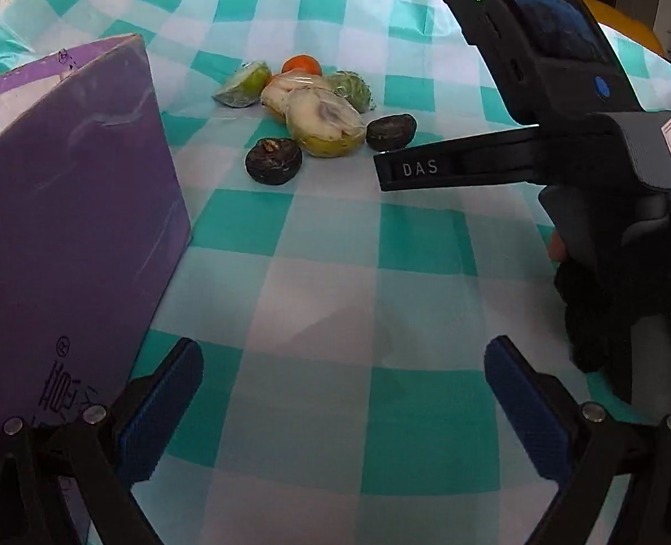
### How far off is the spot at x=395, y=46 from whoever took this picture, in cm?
It's roughly 34.4 centimeters from the lens.

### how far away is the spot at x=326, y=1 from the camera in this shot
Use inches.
12.5 inches from the camera.

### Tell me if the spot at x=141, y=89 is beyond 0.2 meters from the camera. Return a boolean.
false

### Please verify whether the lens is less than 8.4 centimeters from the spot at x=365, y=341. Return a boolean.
false

